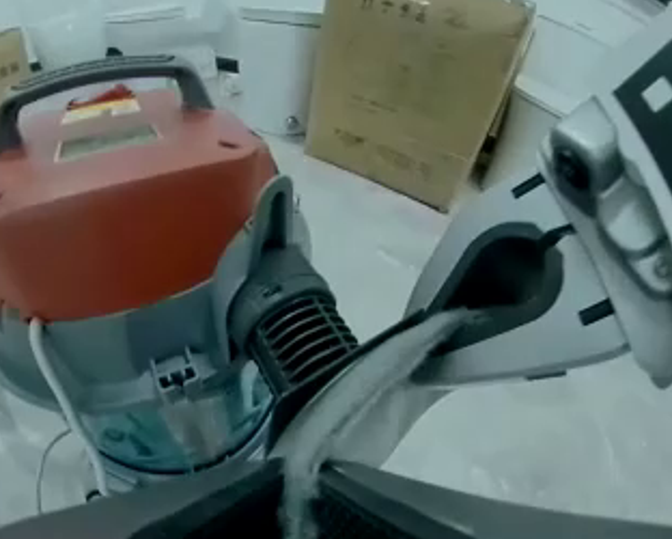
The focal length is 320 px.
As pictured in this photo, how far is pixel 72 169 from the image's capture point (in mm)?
123

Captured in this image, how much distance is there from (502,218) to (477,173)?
4.294ft

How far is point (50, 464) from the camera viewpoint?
1.064 feet

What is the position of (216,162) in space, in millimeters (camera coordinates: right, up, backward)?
(-55, 51, -143)

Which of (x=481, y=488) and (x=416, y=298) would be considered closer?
(x=416, y=298)

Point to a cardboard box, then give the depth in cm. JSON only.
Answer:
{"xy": [414, 80], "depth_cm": 85.2}

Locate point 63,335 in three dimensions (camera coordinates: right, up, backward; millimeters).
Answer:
(-138, -31, -129)

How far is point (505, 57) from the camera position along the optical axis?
720 millimetres

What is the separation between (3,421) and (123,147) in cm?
57.5

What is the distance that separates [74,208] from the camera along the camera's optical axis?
0.107 metres

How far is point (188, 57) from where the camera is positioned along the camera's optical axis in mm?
1586

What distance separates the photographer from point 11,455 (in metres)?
0.310

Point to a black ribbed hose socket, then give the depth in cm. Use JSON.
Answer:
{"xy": [296, 339], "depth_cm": 14.2}

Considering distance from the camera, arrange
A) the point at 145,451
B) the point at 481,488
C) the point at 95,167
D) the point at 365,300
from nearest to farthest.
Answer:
1. the point at 95,167
2. the point at 145,451
3. the point at 481,488
4. the point at 365,300

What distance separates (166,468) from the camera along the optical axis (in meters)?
0.296

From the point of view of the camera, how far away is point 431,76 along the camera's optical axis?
0.826m

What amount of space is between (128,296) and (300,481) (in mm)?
117

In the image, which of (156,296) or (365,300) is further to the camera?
(365,300)

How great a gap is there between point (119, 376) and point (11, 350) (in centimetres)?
7.0
